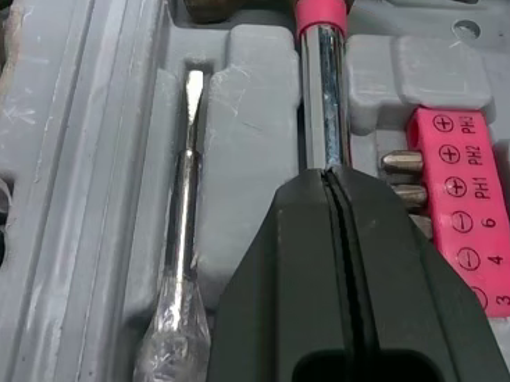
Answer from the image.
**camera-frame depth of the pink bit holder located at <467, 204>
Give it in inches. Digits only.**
4.2

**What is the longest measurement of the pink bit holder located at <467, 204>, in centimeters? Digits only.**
4.3

